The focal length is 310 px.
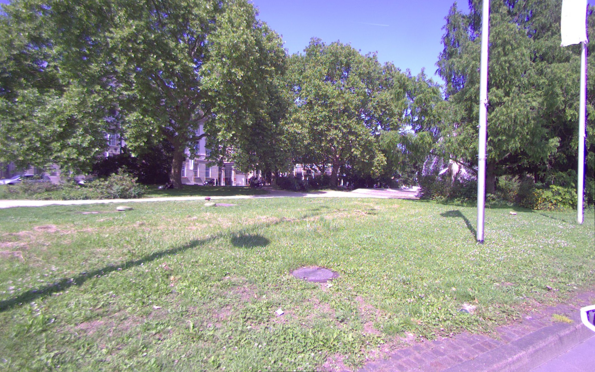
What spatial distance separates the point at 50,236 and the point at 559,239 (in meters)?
10.2

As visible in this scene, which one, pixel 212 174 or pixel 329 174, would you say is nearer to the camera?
pixel 329 174

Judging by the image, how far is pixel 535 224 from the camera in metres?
9.45

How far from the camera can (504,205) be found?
1672 cm

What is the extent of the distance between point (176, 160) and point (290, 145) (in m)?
11.2

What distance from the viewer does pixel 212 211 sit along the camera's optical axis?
8.66 metres

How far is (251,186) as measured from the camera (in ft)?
103

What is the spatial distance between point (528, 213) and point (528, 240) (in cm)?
770

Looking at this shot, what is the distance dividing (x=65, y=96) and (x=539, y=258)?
84.4 ft

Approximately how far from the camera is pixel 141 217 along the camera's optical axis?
6731 millimetres

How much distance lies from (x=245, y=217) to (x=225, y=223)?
3.86ft

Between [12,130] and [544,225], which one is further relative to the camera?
[12,130]

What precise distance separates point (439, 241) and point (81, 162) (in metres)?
20.9

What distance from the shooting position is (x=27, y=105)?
18.3 meters

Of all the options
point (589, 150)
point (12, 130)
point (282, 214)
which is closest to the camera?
point (282, 214)

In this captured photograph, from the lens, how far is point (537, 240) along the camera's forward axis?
6.98 meters

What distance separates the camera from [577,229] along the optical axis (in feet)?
29.1

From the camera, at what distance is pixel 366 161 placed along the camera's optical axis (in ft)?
142

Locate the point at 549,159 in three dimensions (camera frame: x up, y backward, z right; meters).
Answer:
(1.80, -19.57, 16.05)

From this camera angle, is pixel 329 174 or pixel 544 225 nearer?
pixel 544 225

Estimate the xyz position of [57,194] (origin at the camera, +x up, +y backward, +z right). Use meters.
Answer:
(-0.32, -16.57, -13.18)

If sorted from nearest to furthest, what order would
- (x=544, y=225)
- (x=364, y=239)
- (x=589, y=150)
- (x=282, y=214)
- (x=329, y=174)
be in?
(x=364, y=239) → (x=282, y=214) → (x=544, y=225) → (x=589, y=150) → (x=329, y=174)

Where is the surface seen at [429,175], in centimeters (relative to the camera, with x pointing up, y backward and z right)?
(89, -2215, 940)
